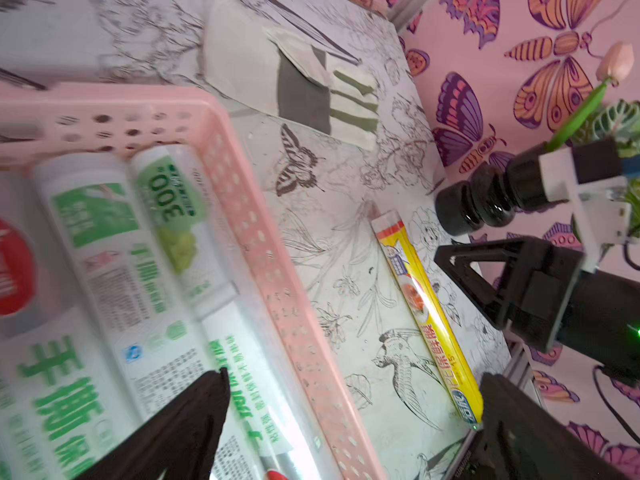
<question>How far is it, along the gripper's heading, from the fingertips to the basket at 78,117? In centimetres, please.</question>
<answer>9.9 centimetres in the pointing direction.</answer>
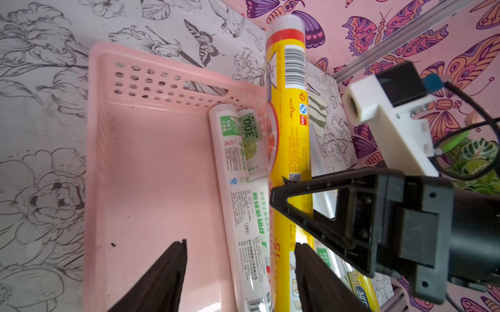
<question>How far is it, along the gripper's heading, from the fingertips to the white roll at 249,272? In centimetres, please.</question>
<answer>7.7 centimetres in the pointing direction.</answer>
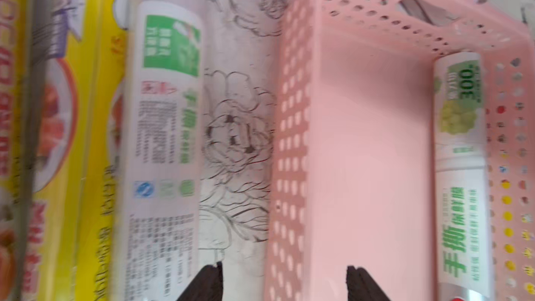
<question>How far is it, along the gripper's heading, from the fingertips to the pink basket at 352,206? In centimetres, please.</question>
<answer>12.7 centimetres in the pointing direction.</answer>
